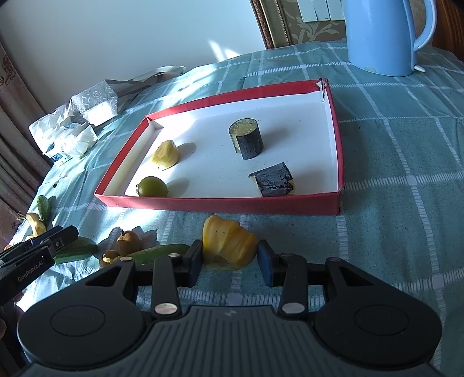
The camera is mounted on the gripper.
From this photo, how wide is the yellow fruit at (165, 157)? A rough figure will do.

0.04 m

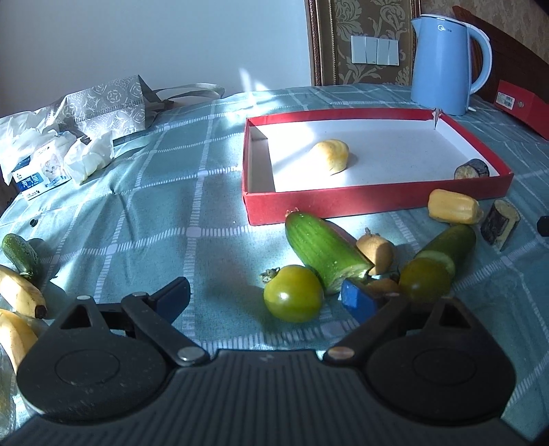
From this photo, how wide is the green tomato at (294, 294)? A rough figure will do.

0.03 m

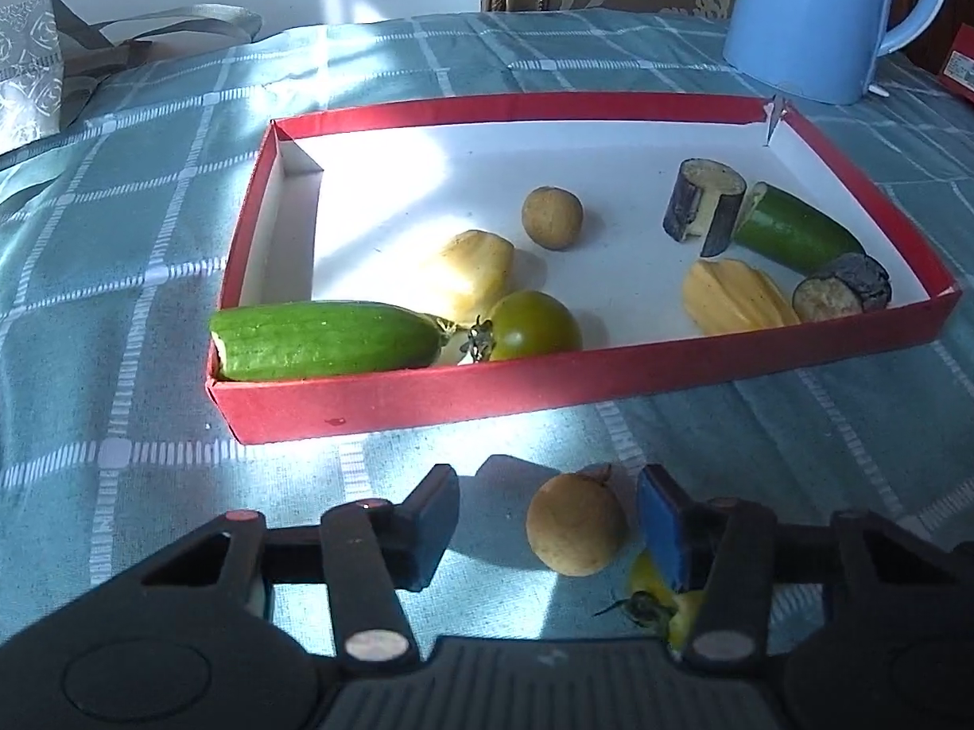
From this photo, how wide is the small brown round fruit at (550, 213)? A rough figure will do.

0.03 m

